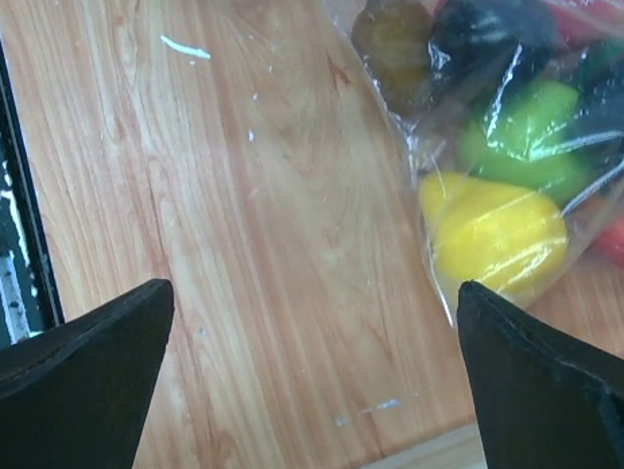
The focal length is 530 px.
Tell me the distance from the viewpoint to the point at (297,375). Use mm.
330

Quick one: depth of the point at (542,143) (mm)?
237

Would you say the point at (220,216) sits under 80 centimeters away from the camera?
Yes

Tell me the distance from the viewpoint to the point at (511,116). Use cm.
24

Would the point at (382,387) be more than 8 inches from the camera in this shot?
Yes

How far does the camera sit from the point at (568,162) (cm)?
24

